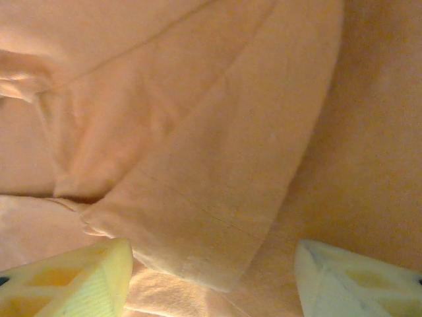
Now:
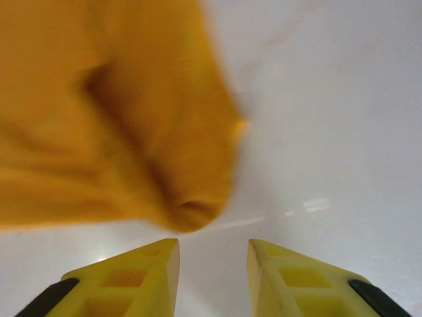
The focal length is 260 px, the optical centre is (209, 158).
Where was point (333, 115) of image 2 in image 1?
out of view
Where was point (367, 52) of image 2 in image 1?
out of view
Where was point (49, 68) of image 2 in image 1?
[338, 188]
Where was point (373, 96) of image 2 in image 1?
out of view
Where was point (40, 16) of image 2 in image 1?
[356, 109]
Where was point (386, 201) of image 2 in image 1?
out of view
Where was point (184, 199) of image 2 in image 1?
out of view
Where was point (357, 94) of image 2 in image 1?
out of view
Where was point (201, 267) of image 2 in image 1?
out of view
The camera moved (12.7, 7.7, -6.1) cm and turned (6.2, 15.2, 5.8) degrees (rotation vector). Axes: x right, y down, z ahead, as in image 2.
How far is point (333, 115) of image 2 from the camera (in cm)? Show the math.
Match in image 1: out of view, so can't triangulate
Depth ≈ 15.9 cm
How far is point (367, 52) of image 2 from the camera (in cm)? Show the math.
Match in image 1: out of view, so can't triangulate
Depth ≈ 14.8 cm
